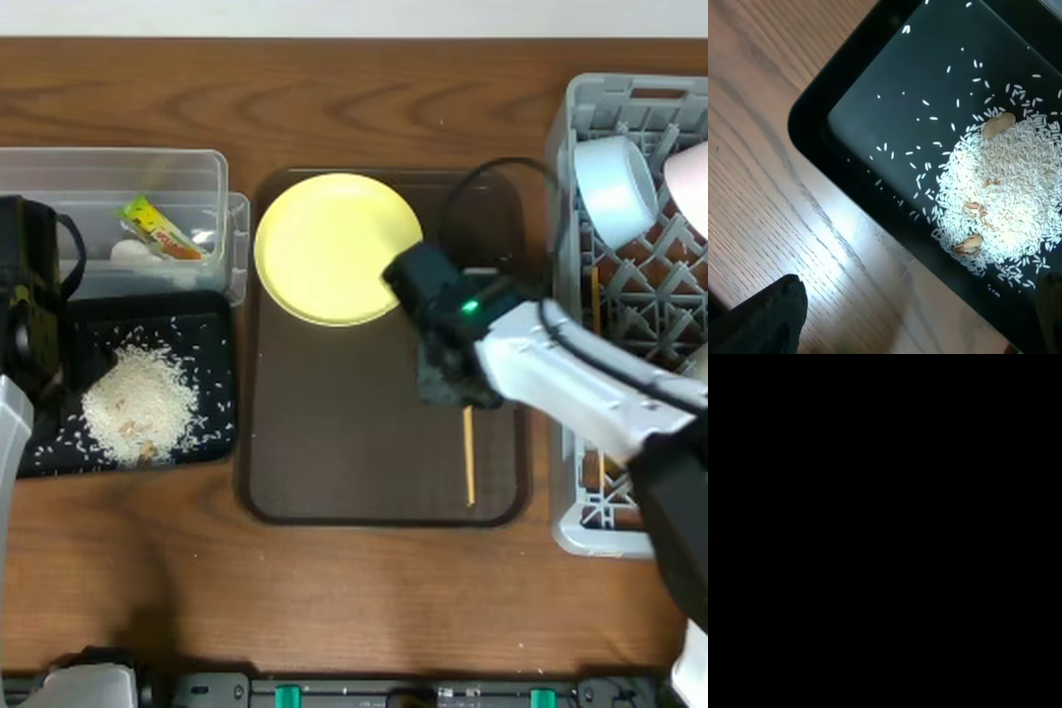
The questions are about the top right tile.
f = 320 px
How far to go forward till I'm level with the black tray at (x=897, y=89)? About 7.6 inches.
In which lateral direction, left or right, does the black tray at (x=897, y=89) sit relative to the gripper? I'm going with left.
